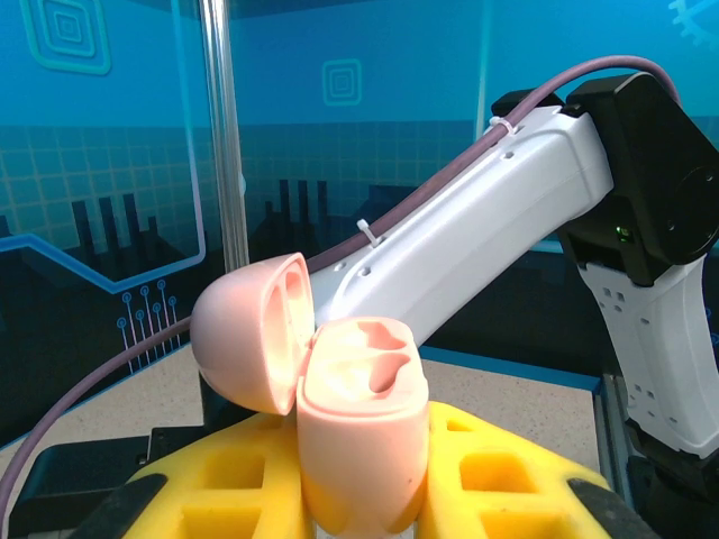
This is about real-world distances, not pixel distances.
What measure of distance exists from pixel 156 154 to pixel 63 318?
311 millimetres

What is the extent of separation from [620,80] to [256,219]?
0.80m

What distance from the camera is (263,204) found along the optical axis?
0.91 metres

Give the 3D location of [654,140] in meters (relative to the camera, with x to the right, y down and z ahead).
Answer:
(0.145, -0.063, 0.213)

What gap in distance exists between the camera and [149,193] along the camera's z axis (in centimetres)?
76.0

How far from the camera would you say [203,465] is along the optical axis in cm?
6.6

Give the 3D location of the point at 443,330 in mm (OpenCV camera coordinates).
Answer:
(157, 116, 818)

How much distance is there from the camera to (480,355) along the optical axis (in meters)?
0.80

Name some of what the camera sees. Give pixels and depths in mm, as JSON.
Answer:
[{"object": "case", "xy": [360, 450], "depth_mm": 58}]

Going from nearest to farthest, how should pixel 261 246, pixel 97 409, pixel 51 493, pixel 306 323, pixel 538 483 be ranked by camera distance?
pixel 538 483 → pixel 306 323 → pixel 51 493 → pixel 97 409 → pixel 261 246

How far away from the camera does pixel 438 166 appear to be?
741mm

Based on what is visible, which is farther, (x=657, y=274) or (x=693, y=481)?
(x=693, y=481)

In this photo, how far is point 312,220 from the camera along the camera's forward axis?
0.87m

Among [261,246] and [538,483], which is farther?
[261,246]

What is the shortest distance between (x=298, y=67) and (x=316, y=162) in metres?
0.17

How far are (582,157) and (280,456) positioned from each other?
0.21 meters

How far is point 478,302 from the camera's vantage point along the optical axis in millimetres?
775

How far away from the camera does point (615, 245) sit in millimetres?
265
